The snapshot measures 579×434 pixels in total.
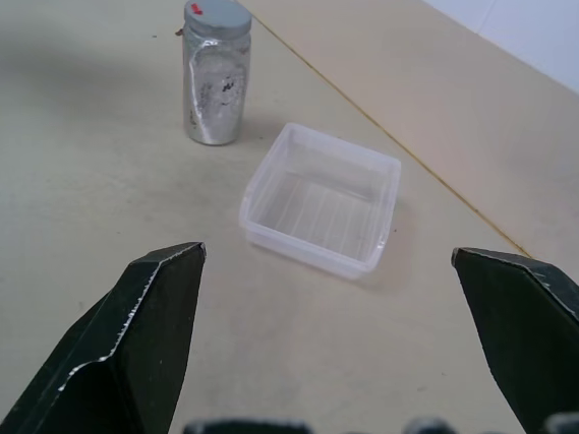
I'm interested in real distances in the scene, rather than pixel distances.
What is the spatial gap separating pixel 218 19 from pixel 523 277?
285 mm

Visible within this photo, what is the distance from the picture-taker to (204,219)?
0.991 feet

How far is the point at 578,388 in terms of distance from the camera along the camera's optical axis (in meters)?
0.062

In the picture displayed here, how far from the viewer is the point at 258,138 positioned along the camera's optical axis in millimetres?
380

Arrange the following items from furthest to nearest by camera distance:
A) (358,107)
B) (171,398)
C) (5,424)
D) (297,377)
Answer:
1. (358,107)
2. (297,377)
3. (171,398)
4. (5,424)

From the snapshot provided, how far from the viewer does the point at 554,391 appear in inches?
2.61

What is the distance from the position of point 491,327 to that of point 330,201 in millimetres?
259

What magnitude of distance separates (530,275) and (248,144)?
1.048 ft

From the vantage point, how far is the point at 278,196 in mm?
334

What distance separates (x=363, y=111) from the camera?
44.6 centimetres

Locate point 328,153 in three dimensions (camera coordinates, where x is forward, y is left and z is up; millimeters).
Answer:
(344, -33, 54)

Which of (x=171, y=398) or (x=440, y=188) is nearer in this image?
(x=171, y=398)

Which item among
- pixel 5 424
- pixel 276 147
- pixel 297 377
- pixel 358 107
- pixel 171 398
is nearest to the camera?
pixel 5 424

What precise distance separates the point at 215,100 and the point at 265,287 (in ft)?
0.529

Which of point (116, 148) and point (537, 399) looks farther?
point (116, 148)

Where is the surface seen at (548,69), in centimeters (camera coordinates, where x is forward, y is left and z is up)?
(61.7, -40.9, 23.3)

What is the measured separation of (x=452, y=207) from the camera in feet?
1.192

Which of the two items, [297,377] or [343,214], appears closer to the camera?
[297,377]

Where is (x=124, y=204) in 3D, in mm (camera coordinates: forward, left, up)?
(296, 121, 9)

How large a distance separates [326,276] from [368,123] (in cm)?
21.3

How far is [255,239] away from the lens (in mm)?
292

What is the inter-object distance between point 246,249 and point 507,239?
0.232 metres

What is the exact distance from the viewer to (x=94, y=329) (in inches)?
2.44
